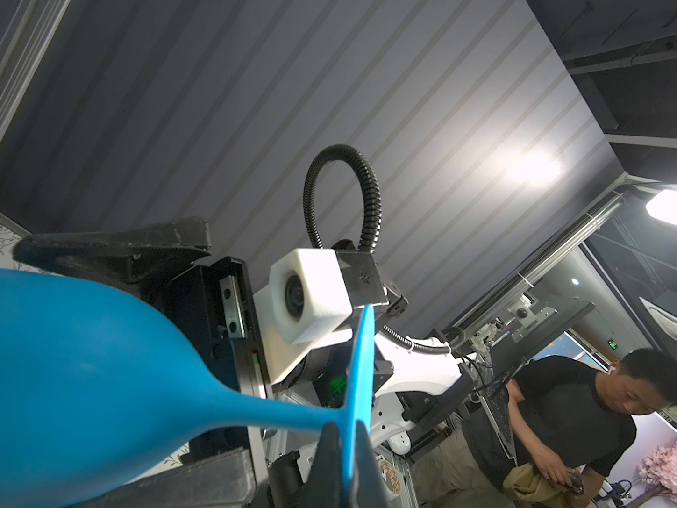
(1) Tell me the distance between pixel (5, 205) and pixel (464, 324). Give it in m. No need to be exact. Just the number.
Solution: 1.05
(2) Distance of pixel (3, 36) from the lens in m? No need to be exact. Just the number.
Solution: 0.53
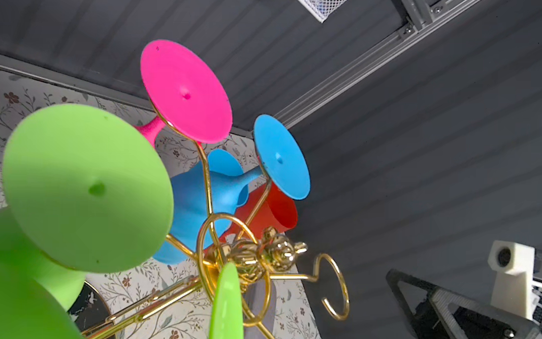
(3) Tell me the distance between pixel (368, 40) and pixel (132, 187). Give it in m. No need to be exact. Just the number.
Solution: 0.77
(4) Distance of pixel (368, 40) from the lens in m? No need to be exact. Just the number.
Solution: 0.82
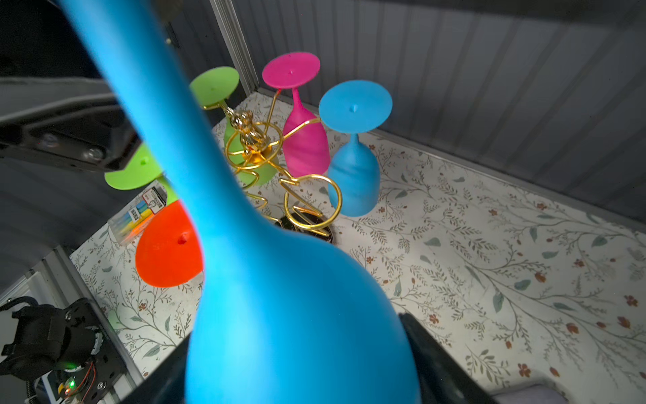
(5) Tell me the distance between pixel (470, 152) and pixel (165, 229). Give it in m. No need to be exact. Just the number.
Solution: 0.64
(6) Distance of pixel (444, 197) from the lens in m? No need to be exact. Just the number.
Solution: 0.50
